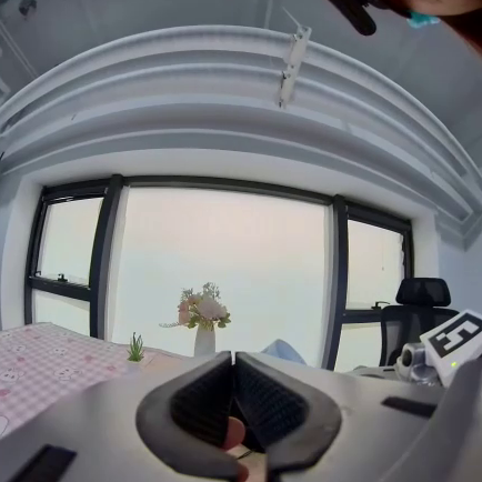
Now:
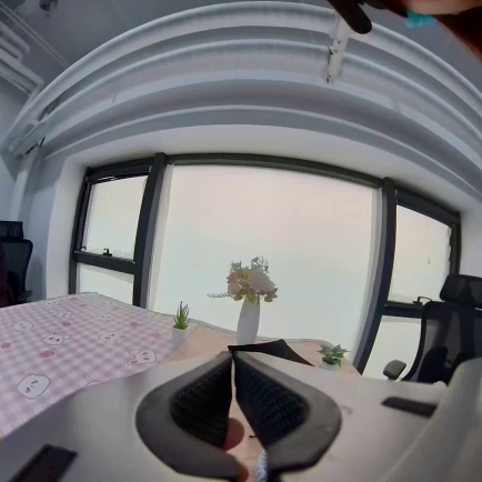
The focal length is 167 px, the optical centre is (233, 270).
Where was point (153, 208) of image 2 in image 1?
[108, 231]
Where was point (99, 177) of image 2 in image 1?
[55, 197]
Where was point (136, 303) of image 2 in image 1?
[92, 333]
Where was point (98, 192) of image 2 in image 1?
[54, 213]
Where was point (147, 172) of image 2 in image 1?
[103, 194]
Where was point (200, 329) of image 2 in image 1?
[158, 358]
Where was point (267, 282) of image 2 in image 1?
[218, 308]
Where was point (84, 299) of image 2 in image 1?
[39, 330]
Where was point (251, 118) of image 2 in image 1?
[205, 142]
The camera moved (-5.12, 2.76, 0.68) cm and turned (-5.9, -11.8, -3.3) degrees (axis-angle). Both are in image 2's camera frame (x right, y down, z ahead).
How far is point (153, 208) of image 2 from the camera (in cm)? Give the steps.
Match in image 1: (108, 231)
Lens distortion: too large to triangulate
Estimated depth ≈ 111.9 cm
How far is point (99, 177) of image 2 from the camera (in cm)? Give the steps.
Match in image 1: (55, 197)
Lens distortion: too large to triangulate
Estimated depth ≈ 122.7 cm
